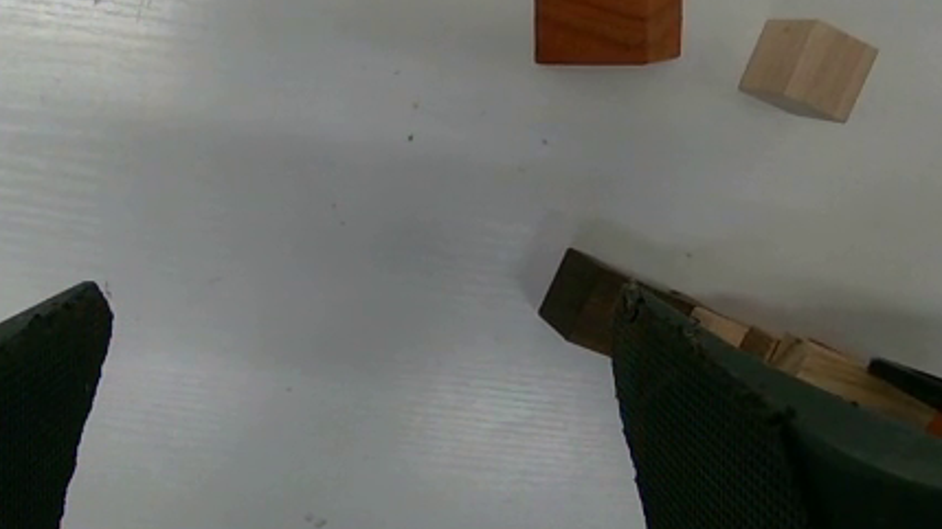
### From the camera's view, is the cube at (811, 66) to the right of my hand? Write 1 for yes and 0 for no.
1

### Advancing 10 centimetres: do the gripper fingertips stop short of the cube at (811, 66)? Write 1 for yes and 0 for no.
1

